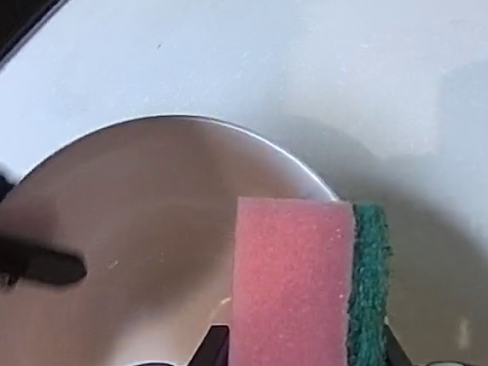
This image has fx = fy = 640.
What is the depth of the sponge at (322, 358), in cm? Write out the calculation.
True span ≈ 2.8 cm
Edges: (230, 354), (383, 361)
Apparent span = √((383 - 230)² + (361 - 354)²) = 153 px
Distance from the camera = focal length · true span / apparent span = 640 · 2.8 / 153 = 11.7 cm
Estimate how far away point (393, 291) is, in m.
0.255
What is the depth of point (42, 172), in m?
0.226
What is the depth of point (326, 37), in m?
0.307
